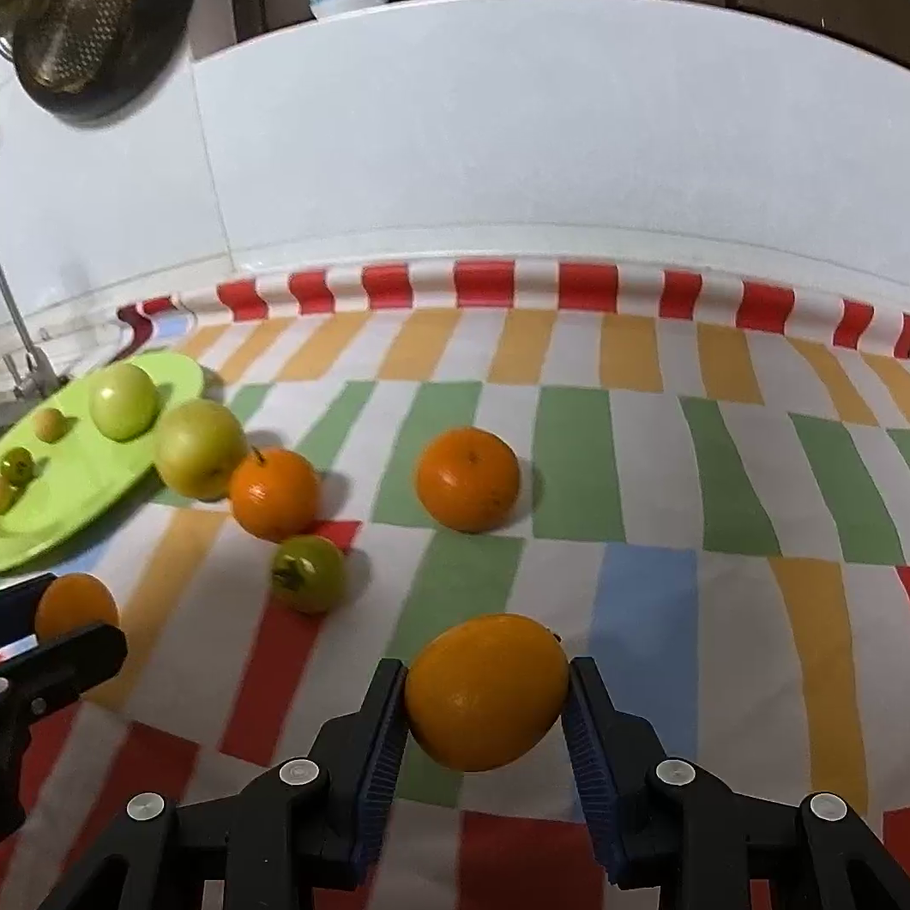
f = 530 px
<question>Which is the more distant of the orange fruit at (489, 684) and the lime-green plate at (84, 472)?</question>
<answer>lime-green plate</answer>
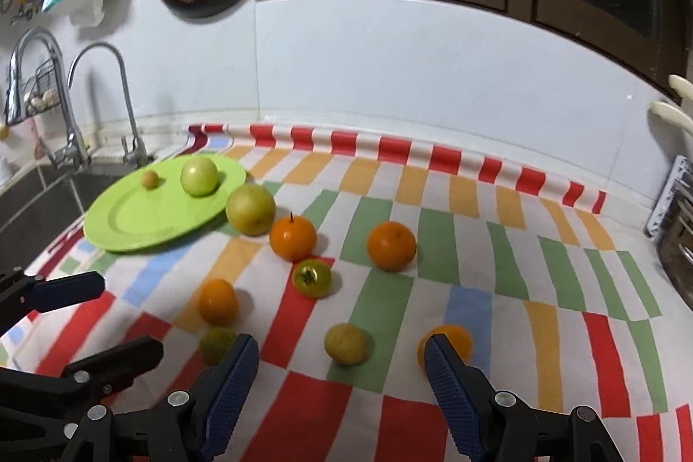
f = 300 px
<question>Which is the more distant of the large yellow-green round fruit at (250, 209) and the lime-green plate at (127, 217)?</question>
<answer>lime-green plate</answer>
